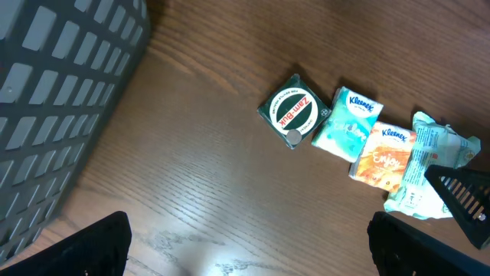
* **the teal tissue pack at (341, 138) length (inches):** 2.9
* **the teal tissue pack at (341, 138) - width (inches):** 1.9
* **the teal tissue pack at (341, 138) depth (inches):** 11.0
